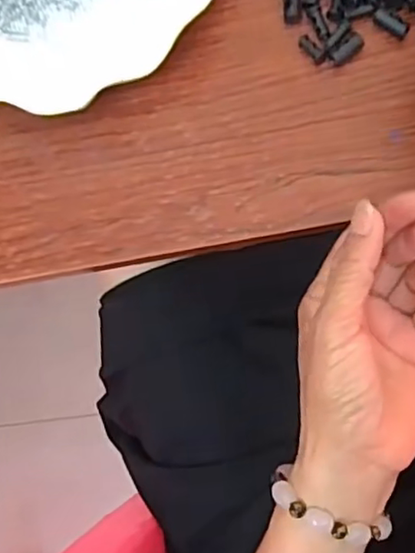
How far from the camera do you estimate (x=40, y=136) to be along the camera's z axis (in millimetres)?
350

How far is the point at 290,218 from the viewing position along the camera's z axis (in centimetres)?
33.1

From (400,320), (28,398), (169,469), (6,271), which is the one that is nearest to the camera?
(400,320)

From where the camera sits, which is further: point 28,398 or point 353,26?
point 28,398

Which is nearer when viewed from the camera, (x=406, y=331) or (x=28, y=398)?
(x=406, y=331)

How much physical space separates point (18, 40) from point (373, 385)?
25.8 cm

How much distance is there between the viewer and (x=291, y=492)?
0.282 m

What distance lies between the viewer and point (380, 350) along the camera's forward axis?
0.988 feet

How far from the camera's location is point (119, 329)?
0.424 meters

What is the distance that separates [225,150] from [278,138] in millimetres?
29

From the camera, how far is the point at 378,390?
0.268 metres

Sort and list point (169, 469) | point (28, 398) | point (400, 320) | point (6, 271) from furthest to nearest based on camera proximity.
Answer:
point (28, 398) → point (169, 469) → point (6, 271) → point (400, 320)

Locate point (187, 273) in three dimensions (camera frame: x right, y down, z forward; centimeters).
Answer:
(-1.1, -0.1, 40.3)

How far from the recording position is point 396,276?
30.8 cm

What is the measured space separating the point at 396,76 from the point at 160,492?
0.298 m

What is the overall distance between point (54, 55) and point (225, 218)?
122 mm

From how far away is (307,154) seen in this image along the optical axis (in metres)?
0.330

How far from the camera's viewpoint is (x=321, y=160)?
32.9 centimetres

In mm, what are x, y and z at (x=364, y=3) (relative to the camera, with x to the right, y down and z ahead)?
(83, -141, 324)

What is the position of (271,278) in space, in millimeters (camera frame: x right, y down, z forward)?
(42, 2, 394)

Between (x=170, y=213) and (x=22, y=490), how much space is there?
2.044 ft

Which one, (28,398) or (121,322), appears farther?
(28,398)

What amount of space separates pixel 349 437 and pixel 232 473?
0.153m
